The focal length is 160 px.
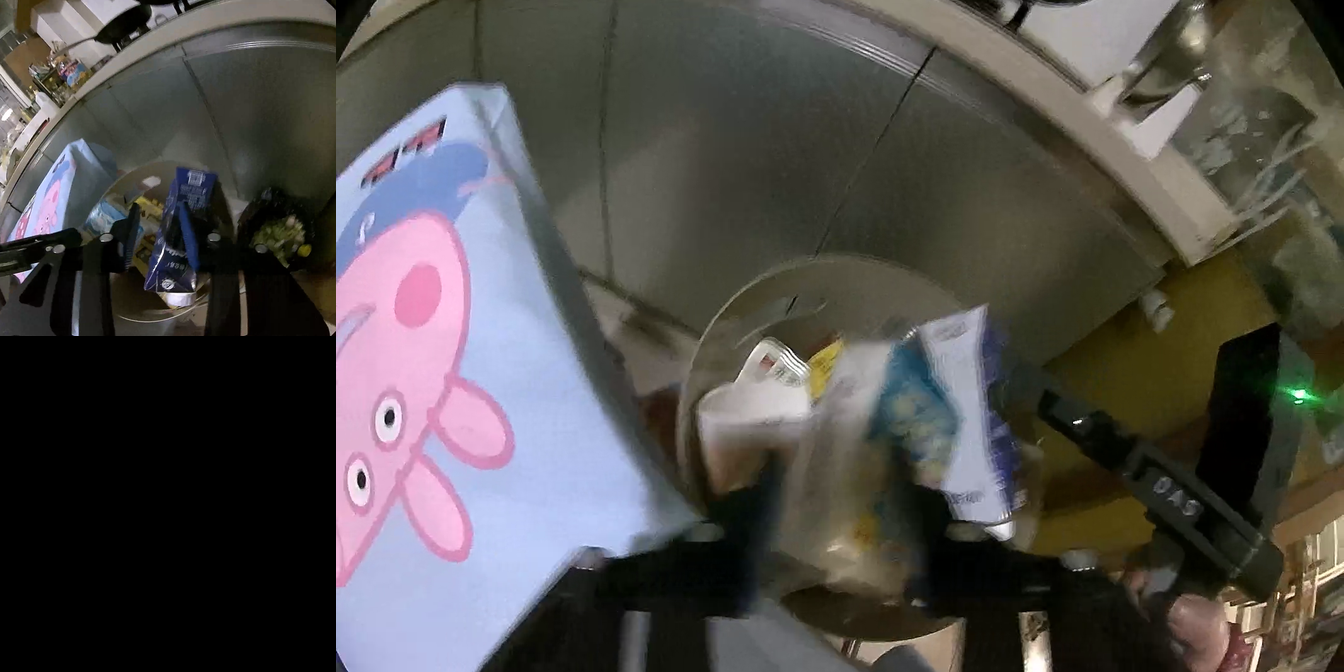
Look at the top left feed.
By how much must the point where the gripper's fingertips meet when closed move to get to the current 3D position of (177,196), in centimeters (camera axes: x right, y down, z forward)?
(1.6, -0.9, 3.1)

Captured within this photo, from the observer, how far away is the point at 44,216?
27.2 cm

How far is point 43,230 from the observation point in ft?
0.792

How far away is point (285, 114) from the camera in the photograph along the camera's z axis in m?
0.228

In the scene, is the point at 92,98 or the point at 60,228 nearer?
the point at 60,228

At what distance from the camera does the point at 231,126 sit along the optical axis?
1.167ft

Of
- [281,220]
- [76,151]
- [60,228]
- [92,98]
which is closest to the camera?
[60,228]

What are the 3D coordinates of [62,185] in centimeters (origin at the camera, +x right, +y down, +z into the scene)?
(-22.1, 3.7, 28.2)

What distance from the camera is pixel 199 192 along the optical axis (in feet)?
0.529

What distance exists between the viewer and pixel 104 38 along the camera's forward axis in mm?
464

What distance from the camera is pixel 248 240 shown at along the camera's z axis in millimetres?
480

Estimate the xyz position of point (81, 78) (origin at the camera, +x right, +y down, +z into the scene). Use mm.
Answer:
(-579, -612, 843)

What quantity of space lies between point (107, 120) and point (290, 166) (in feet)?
2.755

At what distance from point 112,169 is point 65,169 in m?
0.171

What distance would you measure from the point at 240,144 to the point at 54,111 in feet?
3.550

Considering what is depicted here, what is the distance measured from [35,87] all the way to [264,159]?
1.619m

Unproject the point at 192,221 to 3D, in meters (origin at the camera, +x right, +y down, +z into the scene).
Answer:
(0.016, 0.034, 0.097)

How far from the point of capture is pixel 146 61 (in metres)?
0.323

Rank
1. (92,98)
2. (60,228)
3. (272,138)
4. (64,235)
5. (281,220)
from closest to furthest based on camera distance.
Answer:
(64,235)
(60,228)
(272,138)
(281,220)
(92,98)

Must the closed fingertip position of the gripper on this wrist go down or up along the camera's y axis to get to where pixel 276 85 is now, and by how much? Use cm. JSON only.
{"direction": "up", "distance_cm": 17.7}

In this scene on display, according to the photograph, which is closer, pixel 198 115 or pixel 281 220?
pixel 198 115

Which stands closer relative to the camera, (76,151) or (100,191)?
(100,191)

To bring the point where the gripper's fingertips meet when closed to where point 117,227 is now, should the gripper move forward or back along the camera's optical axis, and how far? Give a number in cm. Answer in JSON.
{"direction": "back", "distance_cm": 3.5}

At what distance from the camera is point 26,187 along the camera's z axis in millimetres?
635

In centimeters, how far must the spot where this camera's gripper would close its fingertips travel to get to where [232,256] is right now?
7.6

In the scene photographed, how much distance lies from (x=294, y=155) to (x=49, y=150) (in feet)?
3.446

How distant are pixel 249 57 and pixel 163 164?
23.0cm
